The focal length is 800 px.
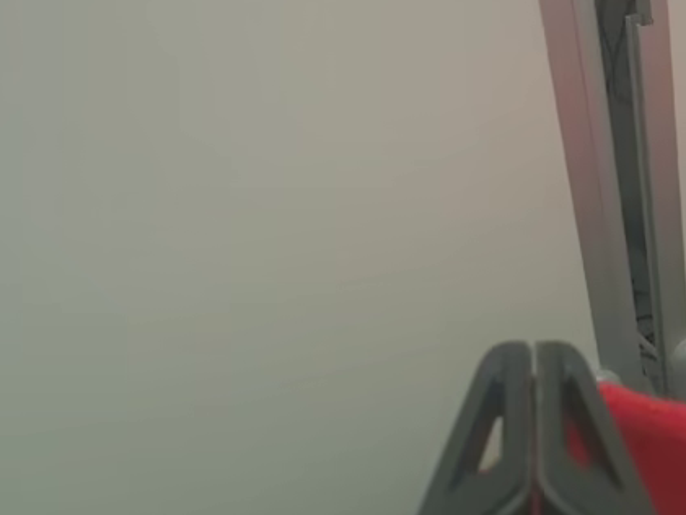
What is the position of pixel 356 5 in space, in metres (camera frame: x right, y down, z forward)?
(0.008, -0.127, 0.421)

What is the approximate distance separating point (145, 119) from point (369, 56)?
0.12m

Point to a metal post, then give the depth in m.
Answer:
(593, 12), 0.429 m

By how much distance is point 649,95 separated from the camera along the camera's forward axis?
44.9cm

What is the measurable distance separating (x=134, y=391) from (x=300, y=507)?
0.14 m

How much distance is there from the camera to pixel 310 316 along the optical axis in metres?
0.50

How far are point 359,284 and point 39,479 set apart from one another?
0.24m

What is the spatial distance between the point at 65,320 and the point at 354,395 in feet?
0.55

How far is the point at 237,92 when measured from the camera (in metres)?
0.44

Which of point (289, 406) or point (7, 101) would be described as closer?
point (7, 101)

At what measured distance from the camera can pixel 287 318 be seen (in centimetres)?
49.7

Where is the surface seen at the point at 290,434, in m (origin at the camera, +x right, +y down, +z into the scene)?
(-0.032, 0.113, 0.532)

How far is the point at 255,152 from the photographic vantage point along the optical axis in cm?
45.4

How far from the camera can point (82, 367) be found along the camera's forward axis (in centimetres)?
50.8

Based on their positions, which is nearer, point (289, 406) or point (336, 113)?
point (336, 113)

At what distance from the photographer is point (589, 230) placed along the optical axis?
18.89 inches

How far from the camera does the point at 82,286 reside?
0.49m
